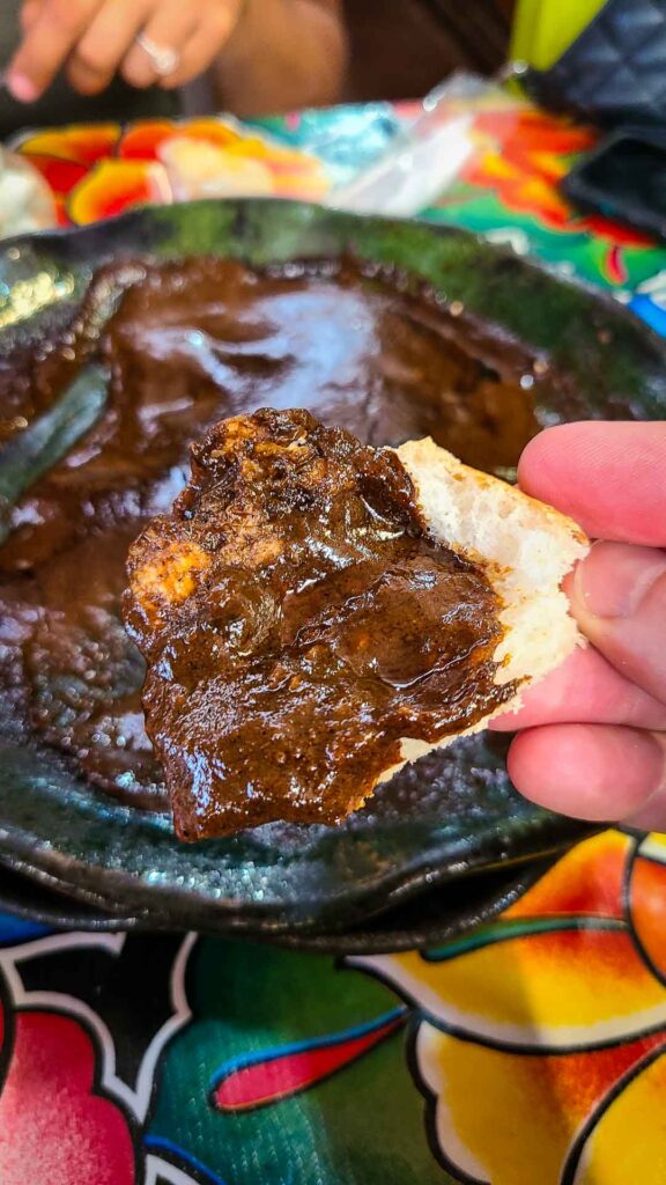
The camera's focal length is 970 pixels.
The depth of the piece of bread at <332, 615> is 5.2 inches.
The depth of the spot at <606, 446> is 5.8 inches.
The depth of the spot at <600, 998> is 6.2 inches.
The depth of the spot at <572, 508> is 6.1 inches.
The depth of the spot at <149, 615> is 5.4 inches.
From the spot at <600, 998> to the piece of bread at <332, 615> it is 3.2 inches.
